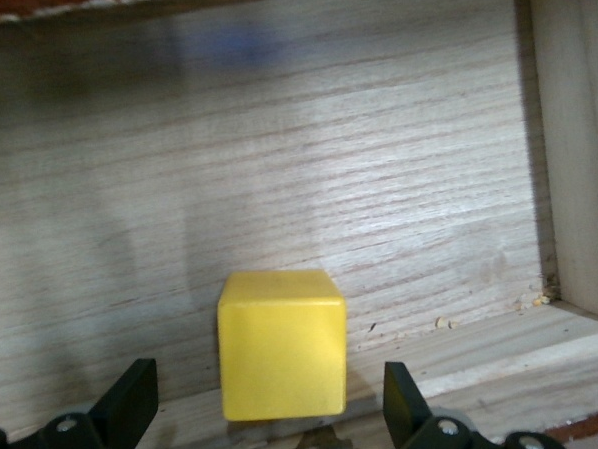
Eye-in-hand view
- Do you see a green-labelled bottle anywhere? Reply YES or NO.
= NO.
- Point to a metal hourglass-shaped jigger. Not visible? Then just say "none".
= none
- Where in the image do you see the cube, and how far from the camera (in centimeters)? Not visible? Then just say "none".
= (282, 345), 14.4 centimetres
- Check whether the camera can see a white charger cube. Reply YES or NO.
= NO.
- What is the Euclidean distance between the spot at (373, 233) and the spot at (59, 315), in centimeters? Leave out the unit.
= 15.5
